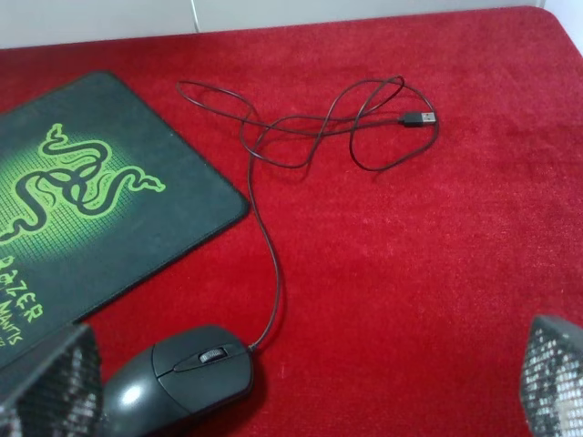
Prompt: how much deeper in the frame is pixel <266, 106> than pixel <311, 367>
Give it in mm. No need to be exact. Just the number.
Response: 179

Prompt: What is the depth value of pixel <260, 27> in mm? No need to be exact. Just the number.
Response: 643

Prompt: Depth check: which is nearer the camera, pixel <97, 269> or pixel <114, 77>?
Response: pixel <97, 269>

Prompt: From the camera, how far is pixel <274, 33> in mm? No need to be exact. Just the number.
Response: 635

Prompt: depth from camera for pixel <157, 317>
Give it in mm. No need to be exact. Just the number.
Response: 409

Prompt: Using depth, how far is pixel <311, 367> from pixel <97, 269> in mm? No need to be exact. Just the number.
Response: 189

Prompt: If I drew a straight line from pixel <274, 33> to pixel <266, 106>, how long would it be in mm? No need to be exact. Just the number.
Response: 127

